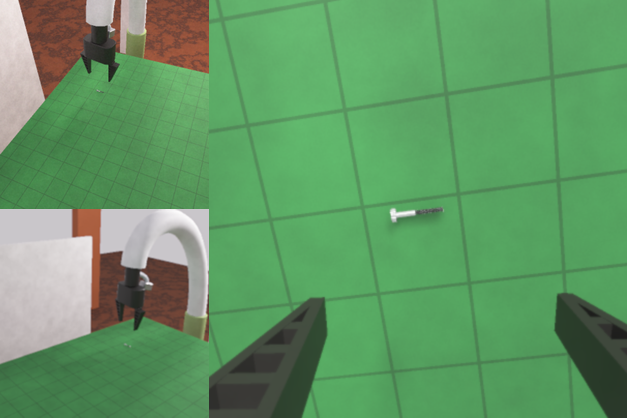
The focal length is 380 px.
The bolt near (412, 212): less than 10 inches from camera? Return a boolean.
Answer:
True
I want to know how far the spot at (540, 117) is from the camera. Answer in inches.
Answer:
7.5 inches
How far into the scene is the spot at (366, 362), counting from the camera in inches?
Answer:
9.0 inches
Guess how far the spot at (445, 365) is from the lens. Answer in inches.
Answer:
9.0 inches
